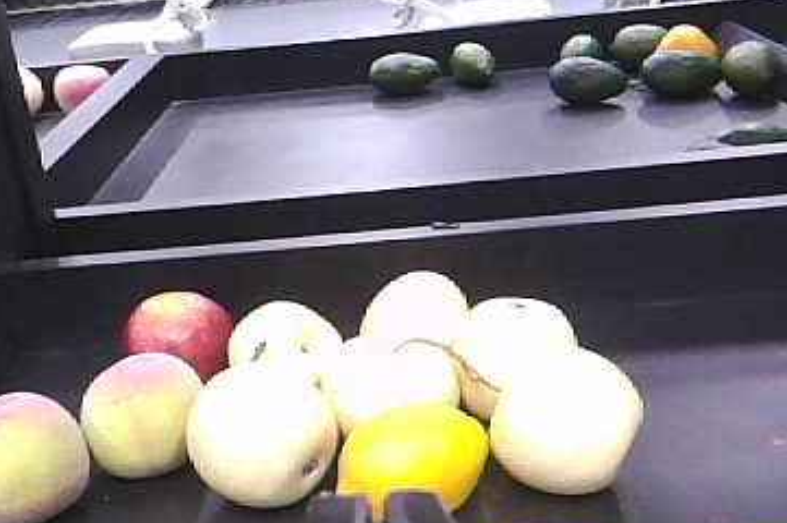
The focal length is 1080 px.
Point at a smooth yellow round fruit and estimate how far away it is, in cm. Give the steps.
Location: (413, 445)
Edges: (338, 471), (486, 449)
Size in pixels = √((486 − 338)² + (471 − 449)²) = 150 px
Real size ≈ 8.4 cm
Depth = focal length × real size ÷ size in pixels = 1080 × 8.4 ÷ 150 = 60.5 cm
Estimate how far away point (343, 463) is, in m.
0.588
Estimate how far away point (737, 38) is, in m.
1.460
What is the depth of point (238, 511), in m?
0.631
